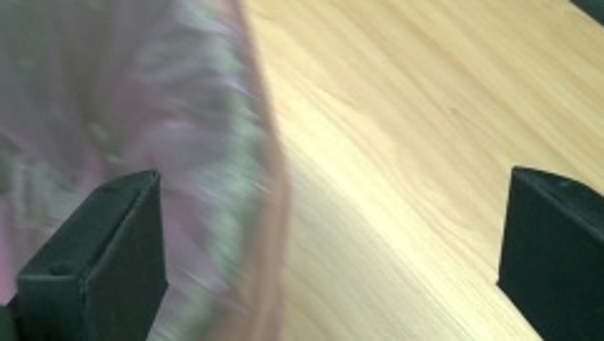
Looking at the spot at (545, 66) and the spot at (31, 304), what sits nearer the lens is the spot at (31, 304).
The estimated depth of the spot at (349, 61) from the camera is 442 millimeters.
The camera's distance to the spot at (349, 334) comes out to 330 millimeters.
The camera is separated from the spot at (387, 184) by 386 millimeters.
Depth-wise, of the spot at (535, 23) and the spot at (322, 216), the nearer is the spot at (322, 216).
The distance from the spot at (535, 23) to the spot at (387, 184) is 226 millimeters.
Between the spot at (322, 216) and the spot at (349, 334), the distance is 79 millimeters.
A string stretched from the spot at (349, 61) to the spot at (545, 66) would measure 166 millimeters.
